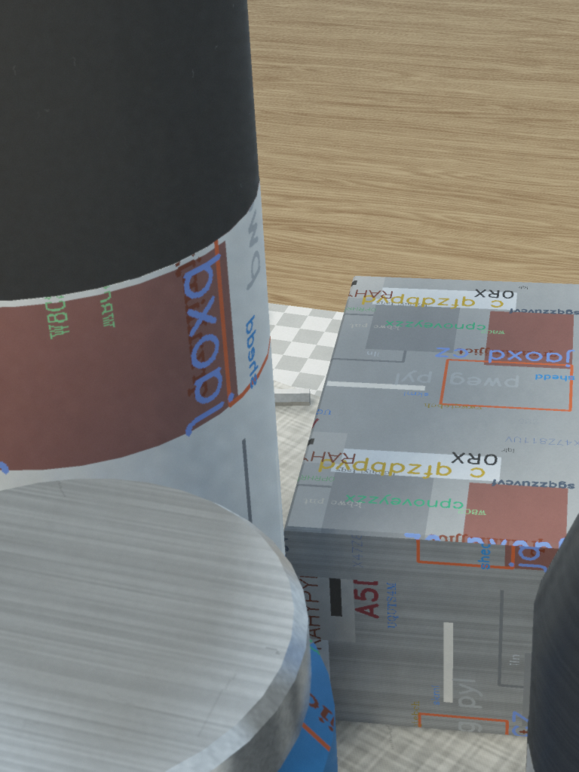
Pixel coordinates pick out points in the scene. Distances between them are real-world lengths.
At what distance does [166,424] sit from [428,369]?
138 mm

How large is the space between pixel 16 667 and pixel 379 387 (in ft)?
0.681

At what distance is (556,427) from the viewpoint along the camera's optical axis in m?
0.395

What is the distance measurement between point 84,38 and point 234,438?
0.094 metres

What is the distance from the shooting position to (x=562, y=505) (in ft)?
1.206

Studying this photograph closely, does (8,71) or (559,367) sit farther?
(559,367)

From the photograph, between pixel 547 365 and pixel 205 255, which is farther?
pixel 547 365

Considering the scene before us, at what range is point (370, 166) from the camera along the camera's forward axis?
7.899 feet

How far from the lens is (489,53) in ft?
9.109

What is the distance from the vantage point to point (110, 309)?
0.280 m

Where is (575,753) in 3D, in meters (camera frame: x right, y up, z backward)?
(0.039, -0.050, -0.212)

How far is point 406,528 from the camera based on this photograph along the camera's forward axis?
36.3cm

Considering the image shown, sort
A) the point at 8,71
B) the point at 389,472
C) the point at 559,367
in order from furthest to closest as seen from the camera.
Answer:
1. the point at 559,367
2. the point at 389,472
3. the point at 8,71

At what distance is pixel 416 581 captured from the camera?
1.207 feet

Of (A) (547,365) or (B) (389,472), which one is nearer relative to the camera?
(B) (389,472)

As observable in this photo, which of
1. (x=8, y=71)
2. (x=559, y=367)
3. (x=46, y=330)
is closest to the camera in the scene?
(x=8, y=71)

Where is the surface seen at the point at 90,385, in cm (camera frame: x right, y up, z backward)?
(-3.7, 0.0, -28.6)

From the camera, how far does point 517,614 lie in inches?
14.49

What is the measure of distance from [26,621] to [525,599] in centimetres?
16.7

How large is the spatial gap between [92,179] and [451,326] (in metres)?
0.192

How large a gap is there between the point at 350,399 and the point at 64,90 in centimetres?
17.1

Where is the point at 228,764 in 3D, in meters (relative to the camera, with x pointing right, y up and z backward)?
(-0.008, -0.050, -0.207)

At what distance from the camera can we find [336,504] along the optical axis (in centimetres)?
37.2
